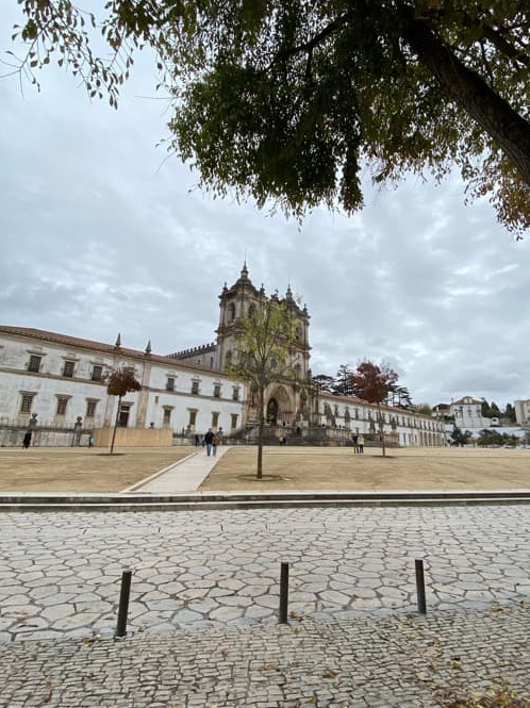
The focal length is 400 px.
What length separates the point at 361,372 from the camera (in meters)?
33.5

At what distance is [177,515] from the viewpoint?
927cm

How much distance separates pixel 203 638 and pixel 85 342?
45024mm

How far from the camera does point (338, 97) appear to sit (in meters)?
5.38

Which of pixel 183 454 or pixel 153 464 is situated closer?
pixel 153 464

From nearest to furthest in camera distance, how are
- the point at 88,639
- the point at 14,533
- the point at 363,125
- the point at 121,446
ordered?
the point at 88,639
the point at 363,125
the point at 14,533
the point at 121,446

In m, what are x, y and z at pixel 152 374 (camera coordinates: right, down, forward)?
(-13.13, 2.34, 47.40)

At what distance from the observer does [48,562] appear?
5946mm

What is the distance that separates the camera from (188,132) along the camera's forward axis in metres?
6.10

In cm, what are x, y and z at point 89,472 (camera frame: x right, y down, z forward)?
(-678, 458, 1580)

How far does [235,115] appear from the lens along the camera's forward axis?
5.36m

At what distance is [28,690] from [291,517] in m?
6.62

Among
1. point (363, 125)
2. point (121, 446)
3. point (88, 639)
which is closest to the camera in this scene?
point (88, 639)

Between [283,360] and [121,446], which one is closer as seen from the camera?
[283,360]

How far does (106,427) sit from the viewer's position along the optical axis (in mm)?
38586

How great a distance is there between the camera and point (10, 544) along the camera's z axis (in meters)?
6.79

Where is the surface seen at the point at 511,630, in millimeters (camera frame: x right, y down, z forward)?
(2421, 2712, 3888)

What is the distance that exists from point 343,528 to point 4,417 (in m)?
39.5

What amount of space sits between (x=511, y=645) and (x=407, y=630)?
902 millimetres

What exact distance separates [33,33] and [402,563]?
313 inches

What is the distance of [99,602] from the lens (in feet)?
15.2

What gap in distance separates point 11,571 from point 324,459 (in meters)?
20.4

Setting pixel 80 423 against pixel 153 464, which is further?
pixel 80 423
